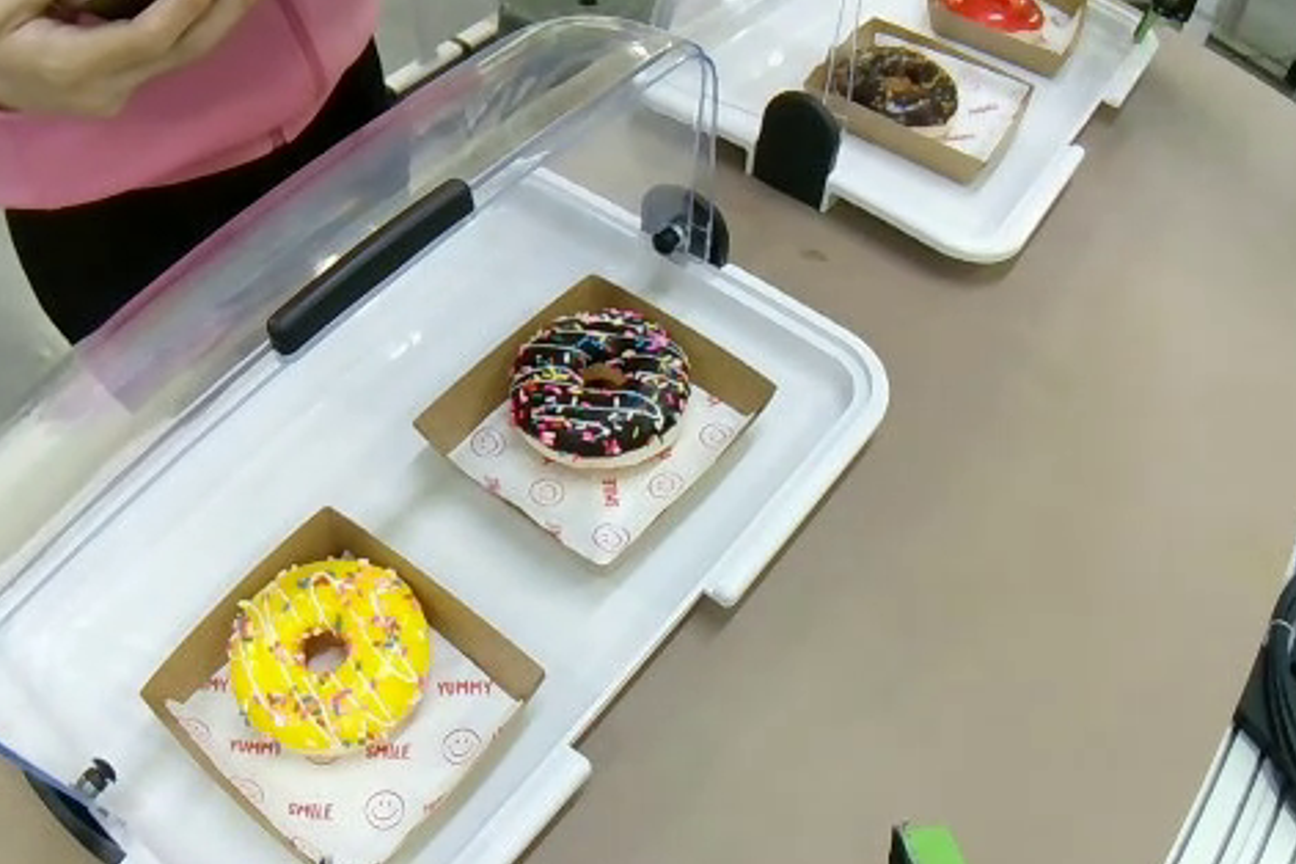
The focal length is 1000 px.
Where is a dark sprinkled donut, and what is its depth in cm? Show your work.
Location: (598, 383)
Opposite edges: (510, 387), (689, 387)
Size in pixels = 689 − 510 = 179 px
True size ≈ 9.1 cm
Depth = focal length × true size / size in pixels = 1000 × 9.1 / 179 = 50.8 cm
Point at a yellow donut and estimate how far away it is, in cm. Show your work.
Location: (353, 606)
Opposite edges: (229, 659), (427, 659)
Size in pixels = 427 − 229 = 198 px
True size ≈ 9.2 cm
Depth = focal length × true size / size in pixels = 1000 × 9.2 / 198 = 46.5 cm
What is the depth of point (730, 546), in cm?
49.0
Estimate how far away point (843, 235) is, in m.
0.608
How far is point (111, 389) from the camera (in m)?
0.322
